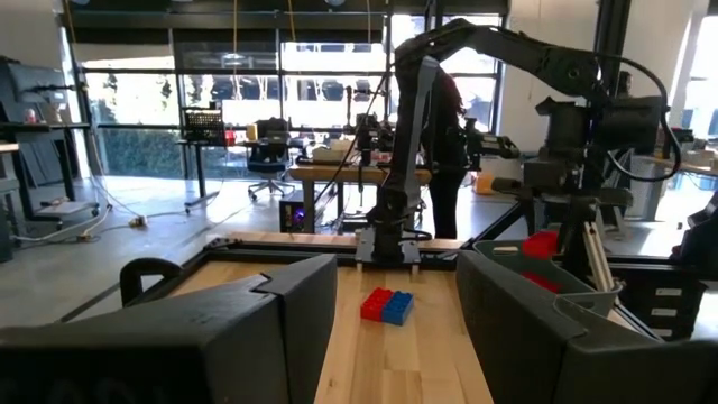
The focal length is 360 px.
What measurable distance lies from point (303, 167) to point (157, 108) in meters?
3.494

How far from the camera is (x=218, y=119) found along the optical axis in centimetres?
406.4

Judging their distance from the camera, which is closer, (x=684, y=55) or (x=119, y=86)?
(x=684, y=55)

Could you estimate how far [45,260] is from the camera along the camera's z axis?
2706 millimetres

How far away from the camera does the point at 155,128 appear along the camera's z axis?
4.539 metres

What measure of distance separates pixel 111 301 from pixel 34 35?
12.166 ft

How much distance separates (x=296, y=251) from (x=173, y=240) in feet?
9.298

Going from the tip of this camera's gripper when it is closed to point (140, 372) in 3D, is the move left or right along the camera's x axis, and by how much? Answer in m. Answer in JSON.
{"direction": "left", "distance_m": 0.033}

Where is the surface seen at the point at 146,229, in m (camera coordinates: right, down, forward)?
(-2.062, 0.231, 3.439)

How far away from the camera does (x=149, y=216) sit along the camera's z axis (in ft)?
12.518

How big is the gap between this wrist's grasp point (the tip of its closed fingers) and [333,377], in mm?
355

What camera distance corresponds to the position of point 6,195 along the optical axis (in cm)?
307.1

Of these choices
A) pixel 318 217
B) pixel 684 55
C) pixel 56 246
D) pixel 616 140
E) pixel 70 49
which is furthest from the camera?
pixel 70 49

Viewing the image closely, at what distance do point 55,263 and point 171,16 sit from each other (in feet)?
10.472

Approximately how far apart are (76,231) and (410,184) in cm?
373.8

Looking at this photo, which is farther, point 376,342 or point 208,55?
point 208,55

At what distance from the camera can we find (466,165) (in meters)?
2.044

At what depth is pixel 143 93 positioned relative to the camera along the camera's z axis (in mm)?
4478

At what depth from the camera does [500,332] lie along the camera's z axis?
0.256 ft

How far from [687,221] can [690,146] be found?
3.702 metres

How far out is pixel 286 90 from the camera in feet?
14.520

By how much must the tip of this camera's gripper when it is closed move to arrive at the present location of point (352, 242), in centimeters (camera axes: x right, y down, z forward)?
(-3.2, 6.6, 71.5)

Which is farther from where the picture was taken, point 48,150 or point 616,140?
point 48,150

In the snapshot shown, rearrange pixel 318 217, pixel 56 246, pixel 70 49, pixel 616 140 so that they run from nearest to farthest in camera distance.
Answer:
pixel 616 140, pixel 318 217, pixel 56 246, pixel 70 49

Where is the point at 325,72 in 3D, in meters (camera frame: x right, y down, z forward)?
(-0.445, -1.609, 4.392)

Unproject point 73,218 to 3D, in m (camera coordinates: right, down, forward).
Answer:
(-2.794, 0.126, 3.471)

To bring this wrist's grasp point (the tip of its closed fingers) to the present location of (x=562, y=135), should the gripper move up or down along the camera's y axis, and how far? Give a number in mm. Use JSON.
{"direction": "up", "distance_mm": 117}
